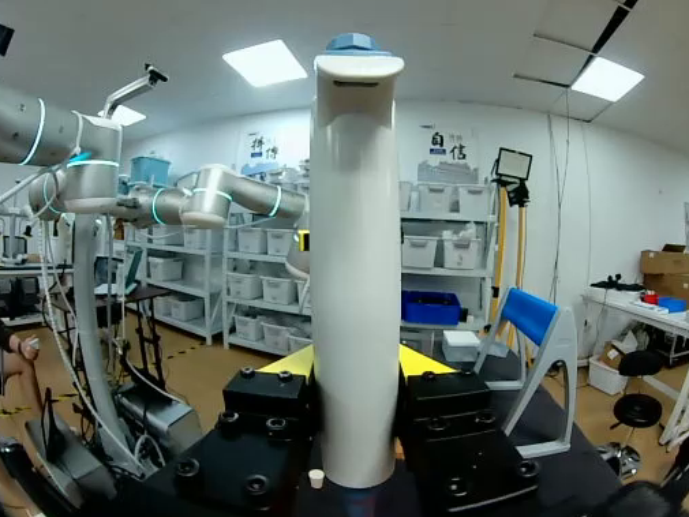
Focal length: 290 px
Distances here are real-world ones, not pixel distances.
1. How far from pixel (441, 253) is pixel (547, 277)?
roughly 1.26m
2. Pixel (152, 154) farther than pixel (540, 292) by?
roughly 1.27m
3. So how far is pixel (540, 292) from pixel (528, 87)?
roughly 1.97m
